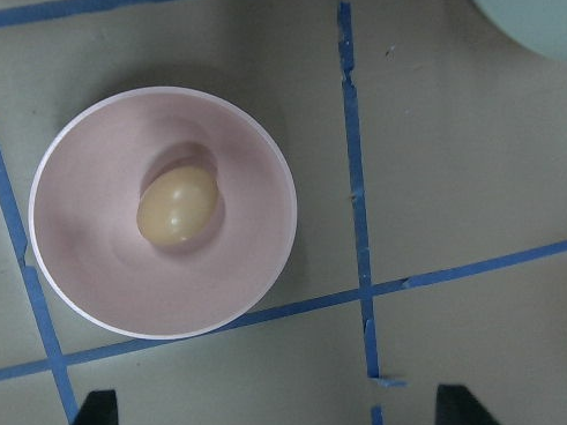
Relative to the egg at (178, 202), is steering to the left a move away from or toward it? toward
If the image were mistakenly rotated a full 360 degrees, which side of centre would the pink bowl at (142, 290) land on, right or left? left
